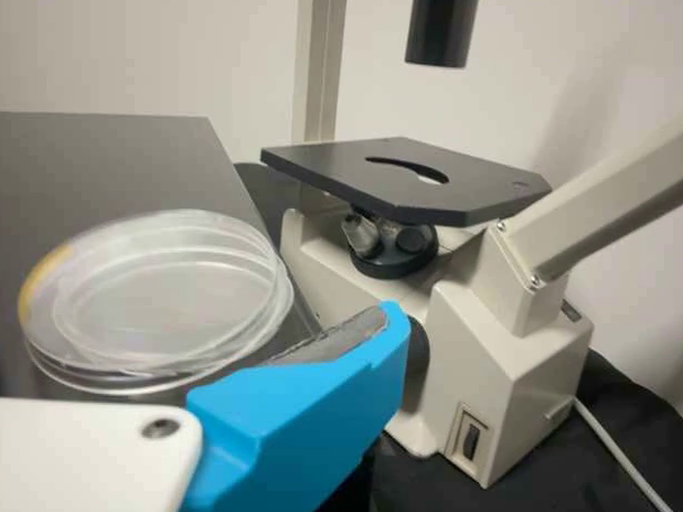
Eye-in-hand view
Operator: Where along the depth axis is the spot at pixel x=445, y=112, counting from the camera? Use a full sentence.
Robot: Looking through the camera, the spot at pixel x=445, y=112 is about 59.3 centimetres away.
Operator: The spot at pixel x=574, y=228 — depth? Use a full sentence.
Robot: The picture puts the spot at pixel x=574, y=228 at a depth of 27.5 centimetres.
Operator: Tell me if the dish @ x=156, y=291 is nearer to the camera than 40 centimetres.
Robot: Yes.
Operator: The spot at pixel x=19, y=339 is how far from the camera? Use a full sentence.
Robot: The range from the camera to the spot at pixel x=19, y=339 is 18.2 centimetres.
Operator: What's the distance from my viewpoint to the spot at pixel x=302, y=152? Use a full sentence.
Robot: The camera is separated from the spot at pixel x=302, y=152 by 38.3 centimetres.
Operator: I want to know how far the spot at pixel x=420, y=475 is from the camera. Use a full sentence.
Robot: Measured from the camera, the spot at pixel x=420, y=475 is 32.4 centimetres away.
